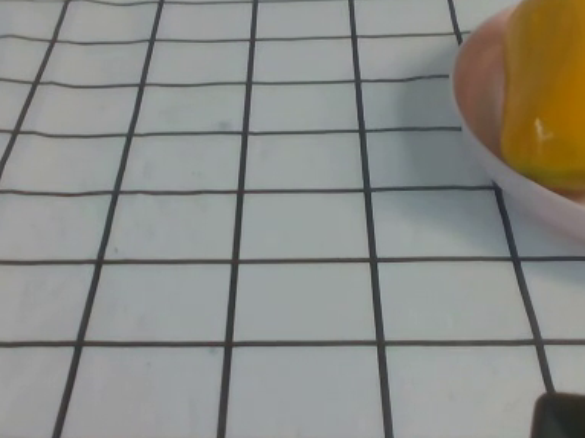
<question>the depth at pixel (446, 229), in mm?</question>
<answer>Around 339 mm</answer>
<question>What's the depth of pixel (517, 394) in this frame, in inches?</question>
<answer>Around 11.0 in</answer>
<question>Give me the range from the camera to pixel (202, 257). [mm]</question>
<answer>Around 331 mm</answer>
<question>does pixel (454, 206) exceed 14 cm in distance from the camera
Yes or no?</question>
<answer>Yes</answer>
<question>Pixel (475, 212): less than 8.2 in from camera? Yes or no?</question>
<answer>No</answer>
